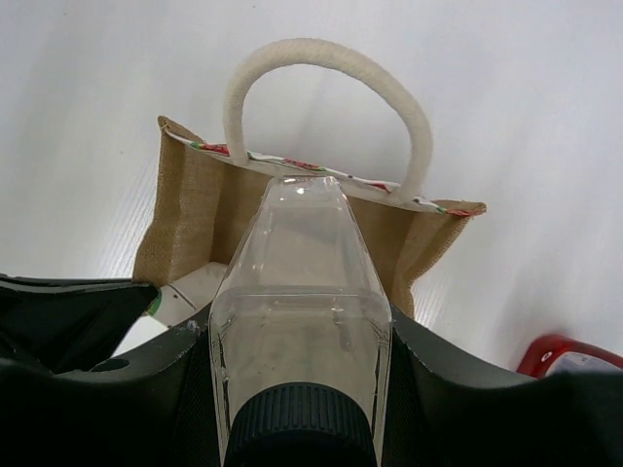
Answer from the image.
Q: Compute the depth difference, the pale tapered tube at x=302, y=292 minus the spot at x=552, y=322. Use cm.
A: -29.6cm
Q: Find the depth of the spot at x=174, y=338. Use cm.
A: 9.1cm
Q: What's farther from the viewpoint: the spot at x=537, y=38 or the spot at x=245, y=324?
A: the spot at x=537, y=38
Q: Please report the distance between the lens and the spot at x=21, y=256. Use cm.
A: 40.1cm
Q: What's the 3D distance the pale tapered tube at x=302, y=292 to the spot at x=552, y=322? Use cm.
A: 39.8cm
